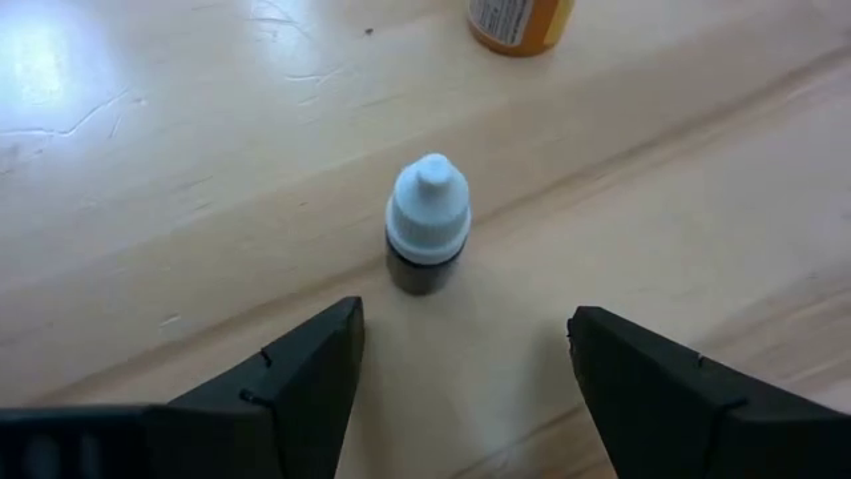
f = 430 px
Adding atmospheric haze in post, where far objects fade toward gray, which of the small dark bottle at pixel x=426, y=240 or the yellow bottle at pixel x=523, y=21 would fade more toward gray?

The yellow bottle

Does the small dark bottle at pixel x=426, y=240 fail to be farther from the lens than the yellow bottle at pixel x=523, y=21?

Yes

